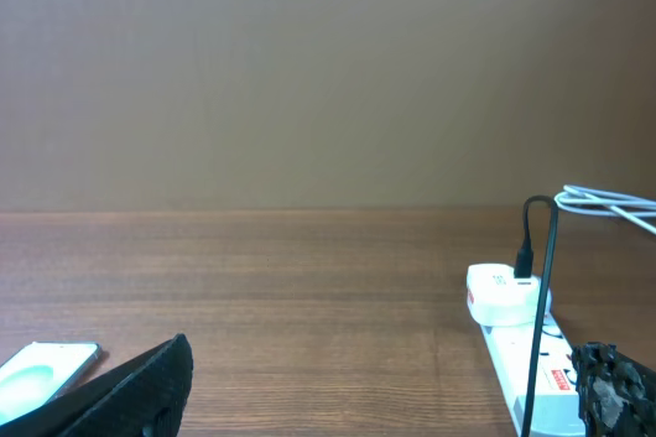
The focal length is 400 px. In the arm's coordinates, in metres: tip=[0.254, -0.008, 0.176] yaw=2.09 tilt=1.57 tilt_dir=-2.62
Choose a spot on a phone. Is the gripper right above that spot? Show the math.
Phone: at (41, 370)
Where the gripper would land: below the picture
Offset right in the picture ≈ -0.279 m
Offset up in the picture ≈ 0.166 m
Picture right, in the arm's axes = (cos(yaw), sin(yaw)) = (cos(2.09), sin(2.09)) = (-0.496, 0.868)
Picture up, in the arm's axes = (-sin(yaw), cos(yaw)) = (-0.868, -0.496)
Move = offset right · picture right + offset up · picture up = -0.279 · (-0.496, 0.868) + 0.166 · (-0.868, -0.496) = (-0.006, -0.325) m
Target = tip + move = (0.254, -0.008) + (-0.006, -0.325) = (0.248, -0.333) m
Length of the move = √((-0.006)² + (-0.325)²) = 0.325 m
Lined up (within 0.02 m)? 0.325 ≥ 0.02, so no
